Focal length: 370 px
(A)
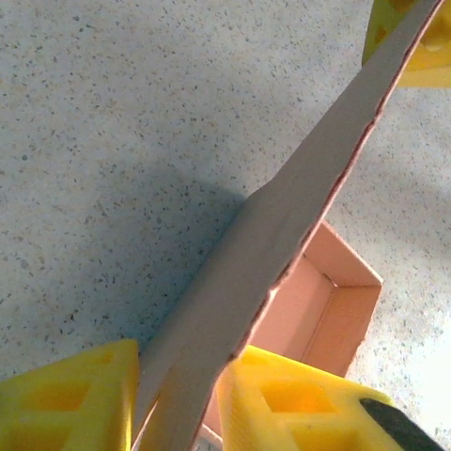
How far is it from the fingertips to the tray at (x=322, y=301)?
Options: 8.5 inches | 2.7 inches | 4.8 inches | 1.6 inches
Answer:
8.5 inches
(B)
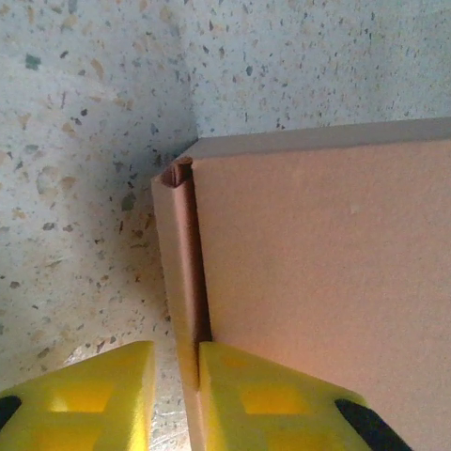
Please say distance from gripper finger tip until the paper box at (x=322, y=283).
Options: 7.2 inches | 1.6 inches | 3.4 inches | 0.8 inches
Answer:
1.6 inches
